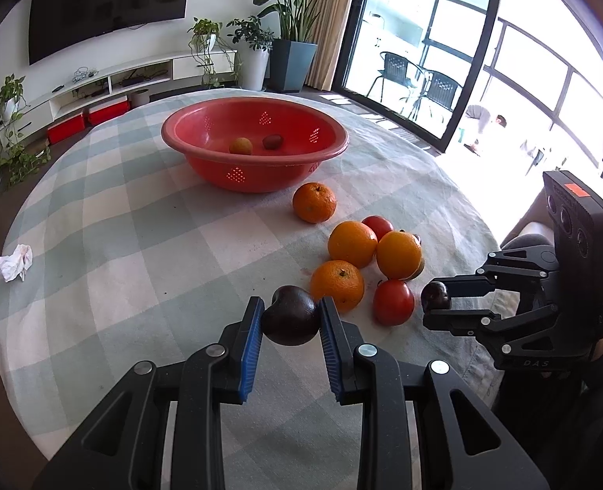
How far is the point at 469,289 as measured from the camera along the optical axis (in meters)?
0.162

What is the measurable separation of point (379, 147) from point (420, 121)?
2.474 m

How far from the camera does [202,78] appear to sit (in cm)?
168.3

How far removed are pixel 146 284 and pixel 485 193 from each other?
2.401 m

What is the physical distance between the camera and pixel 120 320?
128 mm

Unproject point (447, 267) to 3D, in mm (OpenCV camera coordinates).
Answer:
(153, 24, 221)

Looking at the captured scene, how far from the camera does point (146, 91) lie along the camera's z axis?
1.546 meters

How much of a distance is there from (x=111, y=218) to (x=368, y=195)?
0.909 feet

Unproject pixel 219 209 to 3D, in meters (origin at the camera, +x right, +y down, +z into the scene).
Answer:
(-0.075, -0.033, 0.212)

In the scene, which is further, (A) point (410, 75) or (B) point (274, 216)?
(A) point (410, 75)

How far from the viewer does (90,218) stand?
0.172 meters

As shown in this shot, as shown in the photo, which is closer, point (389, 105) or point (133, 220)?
point (133, 220)

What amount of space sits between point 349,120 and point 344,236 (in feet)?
1.198

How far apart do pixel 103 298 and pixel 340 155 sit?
1.059ft

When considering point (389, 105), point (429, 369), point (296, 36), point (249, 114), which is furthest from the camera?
point (389, 105)

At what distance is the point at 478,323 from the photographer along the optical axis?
0.129m

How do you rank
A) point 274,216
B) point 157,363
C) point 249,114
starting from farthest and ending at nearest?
point 249,114
point 274,216
point 157,363

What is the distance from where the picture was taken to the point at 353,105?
7.677 ft

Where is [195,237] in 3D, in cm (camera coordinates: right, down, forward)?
(-8.7, -0.6, 18.7)

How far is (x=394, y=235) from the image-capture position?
173mm

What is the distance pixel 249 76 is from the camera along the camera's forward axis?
6.350 ft

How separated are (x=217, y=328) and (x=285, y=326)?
6.3 cm

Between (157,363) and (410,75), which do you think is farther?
(410,75)
